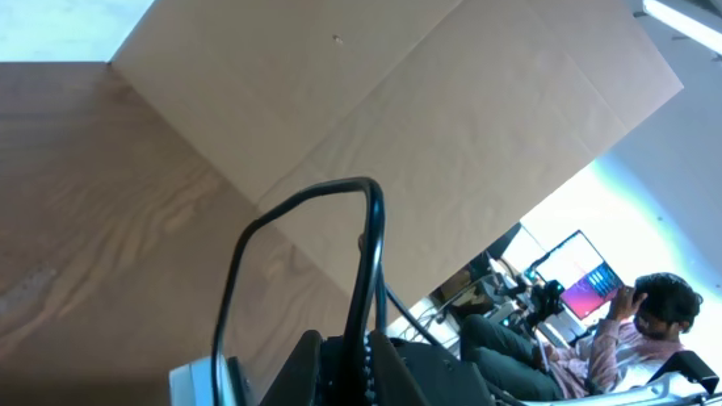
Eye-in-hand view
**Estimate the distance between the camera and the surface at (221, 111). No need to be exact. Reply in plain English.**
Roughly 0.86 meters.

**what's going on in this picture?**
a tilted view shows a black cable looping up in front of a wooden surface and a big tan panel, with a person sitting near a lit screen in the background.

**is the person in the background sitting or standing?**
sitting down

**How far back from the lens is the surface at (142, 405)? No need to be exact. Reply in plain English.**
Depth: 0.43 meters.

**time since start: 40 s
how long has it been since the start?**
40 seconds

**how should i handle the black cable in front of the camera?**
move it gently and avoid pulling or bending it sharply, so it doesn't get damaged or snag.

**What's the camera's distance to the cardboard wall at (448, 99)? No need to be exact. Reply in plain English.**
I'd say 0.83 meters.

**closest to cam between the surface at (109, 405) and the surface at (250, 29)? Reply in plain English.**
I'd say the surface at (109, 405).

